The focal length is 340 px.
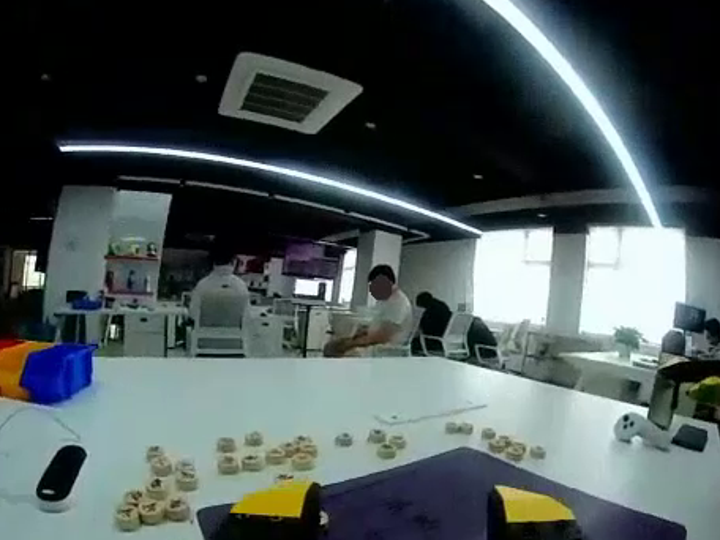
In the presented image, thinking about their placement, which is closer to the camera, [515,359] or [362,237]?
[515,359]

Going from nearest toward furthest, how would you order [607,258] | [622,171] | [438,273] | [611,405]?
[611,405] → [622,171] → [607,258] → [438,273]

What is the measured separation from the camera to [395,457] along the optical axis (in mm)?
401

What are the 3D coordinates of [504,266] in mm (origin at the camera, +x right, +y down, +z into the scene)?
(2495, -138, 5441)

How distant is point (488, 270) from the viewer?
567.6cm

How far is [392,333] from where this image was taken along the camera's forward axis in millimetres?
2601

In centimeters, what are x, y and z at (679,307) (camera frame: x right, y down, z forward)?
(394.1, 19.4, 270.7)

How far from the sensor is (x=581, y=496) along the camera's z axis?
26.6cm

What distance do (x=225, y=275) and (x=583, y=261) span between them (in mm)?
4751

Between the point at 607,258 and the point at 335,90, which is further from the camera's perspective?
the point at 607,258

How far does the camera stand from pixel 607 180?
120.79 inches

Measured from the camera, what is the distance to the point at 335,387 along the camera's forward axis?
2.460 feet

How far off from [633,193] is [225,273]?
4.607 meters

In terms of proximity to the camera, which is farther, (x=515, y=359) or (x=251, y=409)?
(x=515, y=359)

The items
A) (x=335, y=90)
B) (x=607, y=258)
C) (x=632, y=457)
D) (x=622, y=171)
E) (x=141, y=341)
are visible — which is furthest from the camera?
(x=607, y=258)

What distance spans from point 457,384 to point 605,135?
2.402m

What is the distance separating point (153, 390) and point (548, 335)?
512.9cm

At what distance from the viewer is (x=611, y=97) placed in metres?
1.708

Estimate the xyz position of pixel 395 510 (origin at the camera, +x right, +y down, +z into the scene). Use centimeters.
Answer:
(3.1, 23.9, 26.9)

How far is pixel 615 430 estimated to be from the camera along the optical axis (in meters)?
0.455

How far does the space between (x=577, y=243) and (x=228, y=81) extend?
4.950 m

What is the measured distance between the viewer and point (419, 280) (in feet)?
22.703

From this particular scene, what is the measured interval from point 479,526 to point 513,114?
9.896 ft
